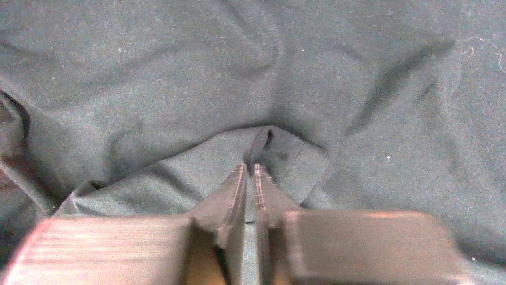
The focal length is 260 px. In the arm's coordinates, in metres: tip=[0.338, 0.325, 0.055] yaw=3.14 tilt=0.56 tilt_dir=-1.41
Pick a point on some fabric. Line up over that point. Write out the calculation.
Fabric: at (150, 83)
Spot straight below the gripper: (252, 156)
Gap right in the image ≈ -0.070 m
Gap up in the image ≈ 0.047 m
Image right, in the arm's axes = (cos(yaw), sin(yaw)) = (cos(3.14), sin(3.14)) = (-1.000, 0.002)
Image up, in the arm's axes = (-sin(yaw), cos(yaw)) = (-0.002, -1.000)
Move = gap right × image right + gap up × image up = -0.070 × (-1.000, 0.002) + 0.047 × (-0.002, -1.000) = (0.070, -0.047) m
Goal = tip + move = (0.338, 0.325) + (0.070, -0.047) = (0.408, 0.278) m
Distance to move = √(0.070² + (-0.047)²) = 0.084 m
Lined up before the move (within 0.02 m)? 0.084 ≥ 0.02, so no
